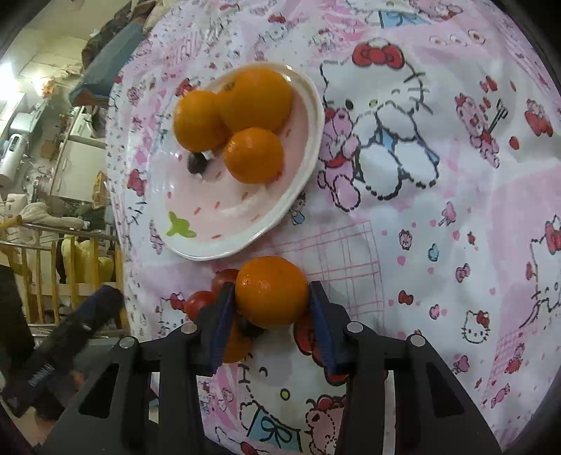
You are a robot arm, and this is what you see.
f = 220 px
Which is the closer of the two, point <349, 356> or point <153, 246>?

Point <349, 356>

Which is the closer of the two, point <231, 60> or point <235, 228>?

Point <235, 228>

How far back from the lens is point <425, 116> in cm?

9.2 cm

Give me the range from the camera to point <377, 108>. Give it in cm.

10.9 cm

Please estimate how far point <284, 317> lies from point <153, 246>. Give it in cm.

20.1 cm

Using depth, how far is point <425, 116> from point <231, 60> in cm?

23.2 cm

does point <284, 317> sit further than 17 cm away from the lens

No

